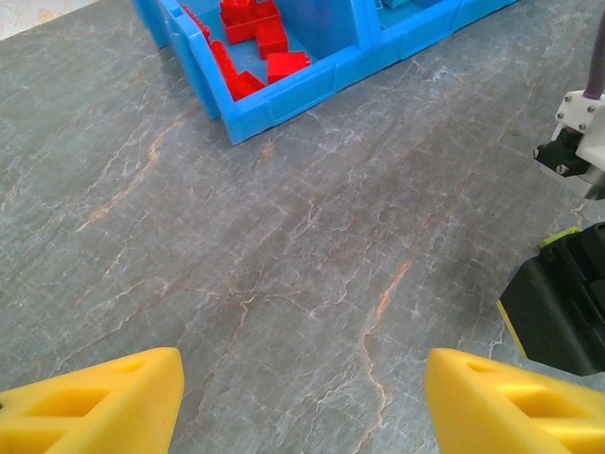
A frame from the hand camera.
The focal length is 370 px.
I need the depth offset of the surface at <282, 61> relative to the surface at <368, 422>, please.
11.4 centimetres.

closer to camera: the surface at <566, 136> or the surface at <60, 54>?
The surface at <566, 136>.

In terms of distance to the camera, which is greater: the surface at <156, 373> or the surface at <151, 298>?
The surface at <151, 298>.

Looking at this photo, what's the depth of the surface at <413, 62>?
40.6 centimetres.

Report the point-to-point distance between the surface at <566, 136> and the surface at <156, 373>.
23.5 centimetres.

